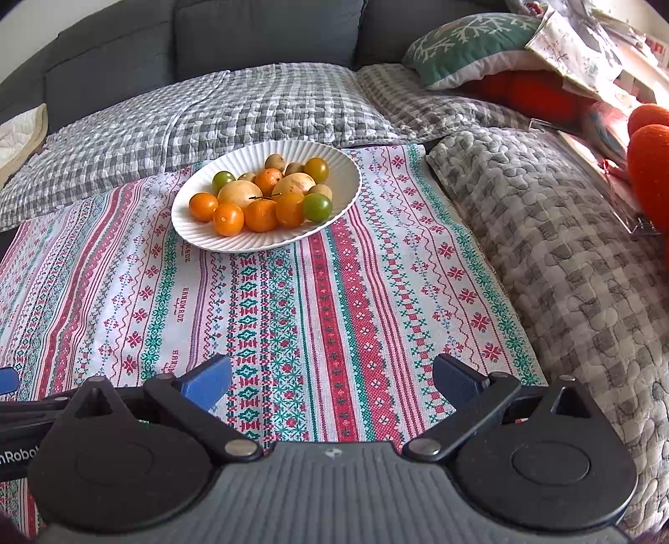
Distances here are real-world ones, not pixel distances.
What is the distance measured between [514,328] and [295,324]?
18.6cm

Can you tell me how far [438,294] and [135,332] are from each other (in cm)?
28.3

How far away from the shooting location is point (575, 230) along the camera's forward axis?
0.750ft

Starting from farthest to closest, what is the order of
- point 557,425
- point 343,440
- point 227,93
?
point 227,93 → point 343,440 → point 557,425

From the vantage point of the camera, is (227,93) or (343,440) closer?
(343,440)

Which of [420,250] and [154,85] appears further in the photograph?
[154,85]

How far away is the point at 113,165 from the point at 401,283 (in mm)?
487

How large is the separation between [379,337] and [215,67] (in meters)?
0.898

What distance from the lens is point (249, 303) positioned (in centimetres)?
27.1

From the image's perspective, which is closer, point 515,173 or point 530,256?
point 530,256

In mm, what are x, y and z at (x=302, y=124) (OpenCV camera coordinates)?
(-43, -236, 416)

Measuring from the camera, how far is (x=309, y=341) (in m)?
0.240

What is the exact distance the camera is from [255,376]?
0.737 feet

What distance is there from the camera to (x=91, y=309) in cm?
25.9

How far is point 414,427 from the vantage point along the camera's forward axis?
0.194 metres

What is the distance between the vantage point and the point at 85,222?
1.211ft

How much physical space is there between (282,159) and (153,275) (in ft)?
0.665

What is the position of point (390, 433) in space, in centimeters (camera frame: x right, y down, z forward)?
(4.0, 10.1, 19.2)

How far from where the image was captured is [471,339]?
232mm

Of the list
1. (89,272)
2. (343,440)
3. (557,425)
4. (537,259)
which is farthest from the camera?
(89,272)

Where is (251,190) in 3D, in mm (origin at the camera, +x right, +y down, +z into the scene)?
(-85, -99, 311)

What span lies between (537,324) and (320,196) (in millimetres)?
229

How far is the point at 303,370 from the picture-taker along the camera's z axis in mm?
227
